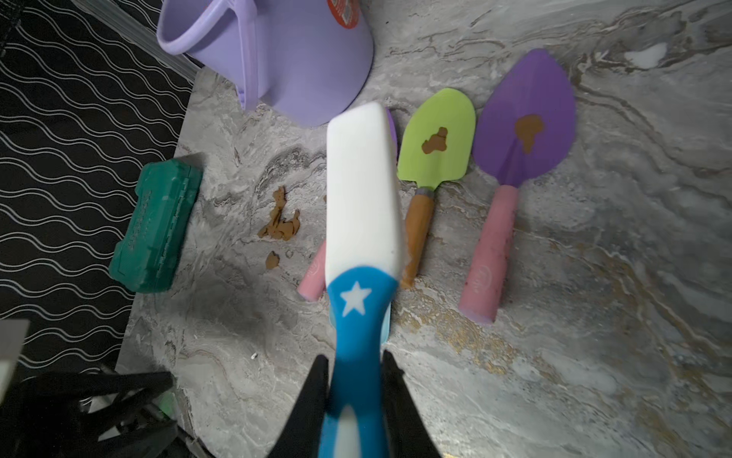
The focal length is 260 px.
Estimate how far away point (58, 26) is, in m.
0.535
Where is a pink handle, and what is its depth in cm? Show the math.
Position in the image: (481, 290)
Edges: (474, 321), (509, 185)
Span in the image = sqrt((509 - 474)^2 + (321 - 185)^2) = 140 px
Real span: about 10.5 cm
Distance = focal length * real span / span in the image = 260 * 10.5 / 140 = 19.5 cm
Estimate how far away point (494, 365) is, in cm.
19.7
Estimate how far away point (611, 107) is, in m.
0.196
